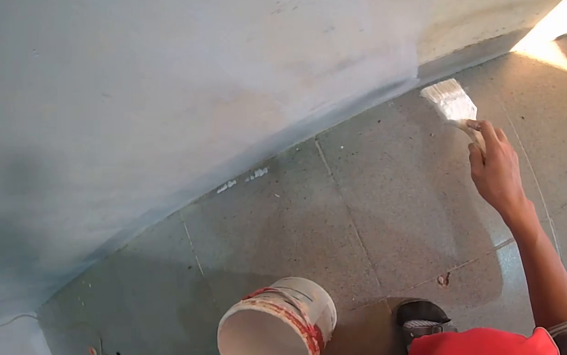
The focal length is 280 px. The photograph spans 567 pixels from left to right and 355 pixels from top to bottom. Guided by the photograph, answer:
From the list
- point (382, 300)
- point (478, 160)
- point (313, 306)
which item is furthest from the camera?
point (382, 300)

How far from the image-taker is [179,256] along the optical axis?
2.276ft

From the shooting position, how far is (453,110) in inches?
15.38

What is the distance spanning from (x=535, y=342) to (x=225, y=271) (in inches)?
24.46

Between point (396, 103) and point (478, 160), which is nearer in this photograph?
point (478, 160)

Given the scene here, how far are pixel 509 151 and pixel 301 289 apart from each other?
435mm

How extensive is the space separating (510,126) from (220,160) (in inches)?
23.20

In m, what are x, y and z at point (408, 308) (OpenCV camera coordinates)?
(0.230, 0.253, 0.463)

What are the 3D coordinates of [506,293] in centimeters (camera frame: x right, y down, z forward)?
(43.9, 23.5, 40.4)

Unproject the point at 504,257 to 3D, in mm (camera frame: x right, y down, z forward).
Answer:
(427, 157, 414)

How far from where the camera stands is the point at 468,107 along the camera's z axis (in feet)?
1.28

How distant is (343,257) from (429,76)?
41.0 centimetres

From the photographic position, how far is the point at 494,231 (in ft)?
1.41

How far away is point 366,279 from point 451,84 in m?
0.41

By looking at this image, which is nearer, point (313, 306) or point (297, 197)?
point (313, 306)

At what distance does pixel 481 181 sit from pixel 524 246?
116mm

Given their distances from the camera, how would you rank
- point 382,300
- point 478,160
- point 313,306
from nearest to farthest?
point 478,160 → point 313,306 → point 382,300

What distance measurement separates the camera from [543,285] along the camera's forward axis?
0.24 metres

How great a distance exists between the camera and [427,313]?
0.44 m

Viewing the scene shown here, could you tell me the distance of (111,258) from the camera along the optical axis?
0.82 meters

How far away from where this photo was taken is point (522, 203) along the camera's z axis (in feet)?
0.94

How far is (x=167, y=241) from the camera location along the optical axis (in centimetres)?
71.0
